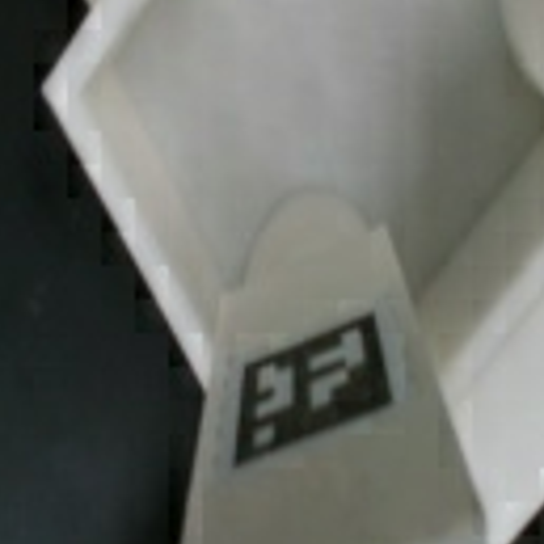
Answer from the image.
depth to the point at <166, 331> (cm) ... 15
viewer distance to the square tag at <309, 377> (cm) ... 9
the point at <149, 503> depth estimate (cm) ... 16
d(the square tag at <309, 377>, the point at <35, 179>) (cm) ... 8
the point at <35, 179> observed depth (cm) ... 15
